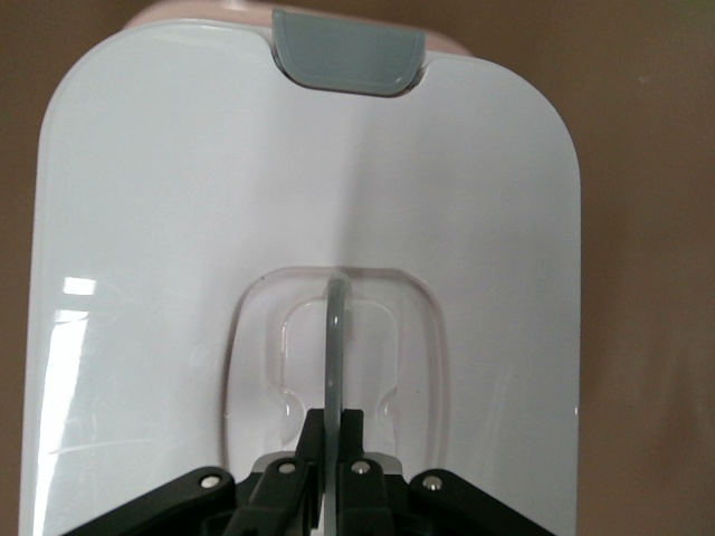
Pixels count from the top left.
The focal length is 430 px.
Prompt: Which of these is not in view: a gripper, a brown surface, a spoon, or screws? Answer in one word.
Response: Spoon

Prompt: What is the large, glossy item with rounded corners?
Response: A white plastic lid

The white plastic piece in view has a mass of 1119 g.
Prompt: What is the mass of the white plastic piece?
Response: The white plastic piece has a mass of 1119 g.

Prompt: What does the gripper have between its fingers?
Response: A grey handle

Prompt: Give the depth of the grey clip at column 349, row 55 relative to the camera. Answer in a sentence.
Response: The range from the camera to the grey clip at column 349, row 55 is 200 millimeters.

